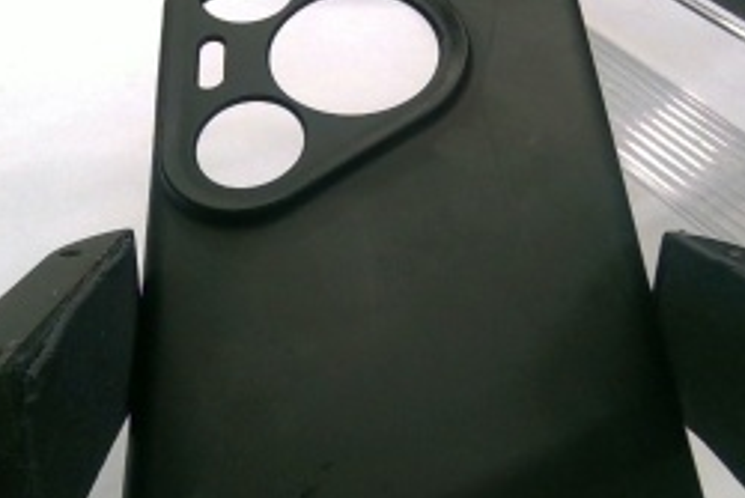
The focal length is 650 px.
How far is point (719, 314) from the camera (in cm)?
8.1
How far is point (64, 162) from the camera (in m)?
0.229
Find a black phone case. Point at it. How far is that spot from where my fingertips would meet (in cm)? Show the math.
Where the fingertips would meet: pixel (385, 271), depth ≈ 11.2 cm
Black phone case: pixel (409, 445), depth ≈ 8.3 cm
Forward = object depth - fingertip depth = 8.3 - 11.2 = -2.9 cm
Right of the fingertips ≈ 0.1 cm
Down from the fingertips ≈ 2.2 cm
Distance = sqrt(forward^2 + right^2 + down^2) = sqrt((-2.9)^2 + 0.1^2 + 2.2^2) = 3.6 cm
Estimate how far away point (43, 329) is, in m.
0.070
